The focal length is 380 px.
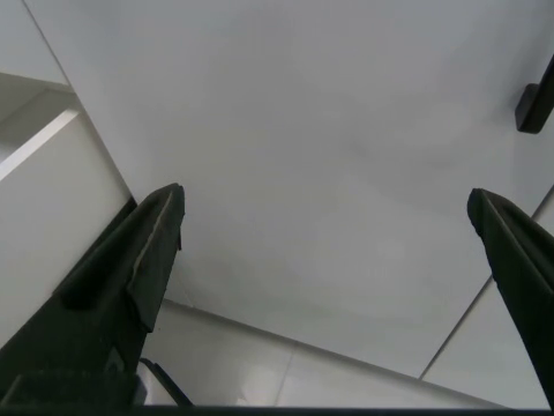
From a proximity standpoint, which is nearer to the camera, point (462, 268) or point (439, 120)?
point (439, 120)

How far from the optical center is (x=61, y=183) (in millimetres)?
397

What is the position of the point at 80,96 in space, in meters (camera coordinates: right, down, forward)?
(-0.190, -0.108, 0.376)

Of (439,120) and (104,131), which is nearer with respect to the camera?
(439,120)

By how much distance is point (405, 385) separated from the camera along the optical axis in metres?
0.607

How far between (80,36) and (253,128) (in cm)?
15.8

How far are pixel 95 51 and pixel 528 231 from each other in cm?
34.4

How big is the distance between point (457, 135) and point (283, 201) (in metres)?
0.182

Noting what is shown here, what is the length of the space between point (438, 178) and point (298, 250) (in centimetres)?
19.6

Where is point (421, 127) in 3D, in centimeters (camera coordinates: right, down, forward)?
(10.4, -5.7, 26.4)

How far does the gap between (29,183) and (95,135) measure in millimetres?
88

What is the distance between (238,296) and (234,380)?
5.98 inches

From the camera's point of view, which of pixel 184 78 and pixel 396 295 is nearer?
pixel 184 78

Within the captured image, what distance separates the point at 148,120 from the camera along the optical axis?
1.209ft

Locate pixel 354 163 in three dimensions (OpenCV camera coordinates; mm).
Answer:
(65, -37, 313)

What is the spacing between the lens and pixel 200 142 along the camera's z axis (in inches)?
14.42

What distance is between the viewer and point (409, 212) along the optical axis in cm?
32.9

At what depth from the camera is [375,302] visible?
45.3 centimetres

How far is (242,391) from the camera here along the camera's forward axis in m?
0.625

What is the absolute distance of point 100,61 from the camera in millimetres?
331

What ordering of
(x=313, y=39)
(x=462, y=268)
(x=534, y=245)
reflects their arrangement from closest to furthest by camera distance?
(x=534, y=245) → (x=313, y=39) → (x=462, y=268)

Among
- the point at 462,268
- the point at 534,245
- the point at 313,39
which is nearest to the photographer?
the point at 534,245

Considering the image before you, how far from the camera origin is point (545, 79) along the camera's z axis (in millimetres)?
183
